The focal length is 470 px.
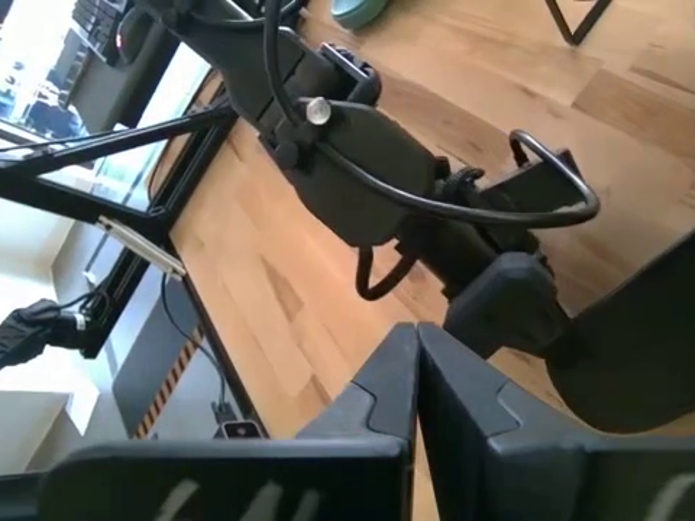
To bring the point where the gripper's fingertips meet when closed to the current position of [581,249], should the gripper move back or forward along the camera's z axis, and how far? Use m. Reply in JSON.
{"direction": "forward", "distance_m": 0.249}

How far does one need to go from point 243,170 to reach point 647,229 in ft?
1.79

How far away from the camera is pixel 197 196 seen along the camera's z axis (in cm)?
78.7

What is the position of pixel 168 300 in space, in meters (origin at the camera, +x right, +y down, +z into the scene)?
(-0.288, 0.065, 0.773)

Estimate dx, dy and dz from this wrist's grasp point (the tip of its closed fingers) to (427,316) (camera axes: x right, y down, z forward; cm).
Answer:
(5.9, 3.3, 32.7)

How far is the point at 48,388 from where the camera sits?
10.939 feet

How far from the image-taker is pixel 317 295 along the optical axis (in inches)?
21.28

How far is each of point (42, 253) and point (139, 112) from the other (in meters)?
3.01

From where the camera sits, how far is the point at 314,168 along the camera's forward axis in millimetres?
256

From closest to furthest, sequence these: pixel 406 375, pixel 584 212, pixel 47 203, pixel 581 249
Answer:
pixel 406 375
pixel 584 212
pixel 581 249
pixel 47 203

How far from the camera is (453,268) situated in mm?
275

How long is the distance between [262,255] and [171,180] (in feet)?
1.01

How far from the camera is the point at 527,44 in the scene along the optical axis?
43.6 centimetres

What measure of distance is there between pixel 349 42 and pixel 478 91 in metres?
0.24

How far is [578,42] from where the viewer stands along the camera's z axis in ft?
1.31

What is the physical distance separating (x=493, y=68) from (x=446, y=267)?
278mm

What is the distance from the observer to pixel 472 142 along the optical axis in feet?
1.48

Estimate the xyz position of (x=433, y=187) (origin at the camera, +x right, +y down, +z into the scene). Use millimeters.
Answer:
(48, -40, 257)

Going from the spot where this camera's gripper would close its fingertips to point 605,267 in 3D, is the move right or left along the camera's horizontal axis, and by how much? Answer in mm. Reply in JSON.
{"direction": "right", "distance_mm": 179}

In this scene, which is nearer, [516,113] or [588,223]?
[588,223]

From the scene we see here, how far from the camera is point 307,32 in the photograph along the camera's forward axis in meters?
0.69

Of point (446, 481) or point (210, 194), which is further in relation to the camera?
point (210, 194)

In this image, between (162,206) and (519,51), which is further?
(162,206)

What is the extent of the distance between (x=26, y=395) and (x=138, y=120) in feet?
10.16

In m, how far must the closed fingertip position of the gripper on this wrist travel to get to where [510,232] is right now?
0.18

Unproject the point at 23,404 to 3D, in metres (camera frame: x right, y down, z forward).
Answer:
(-2.201, 0.983, 3.280)

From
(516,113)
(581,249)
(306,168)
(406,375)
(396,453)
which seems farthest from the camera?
(516,113)
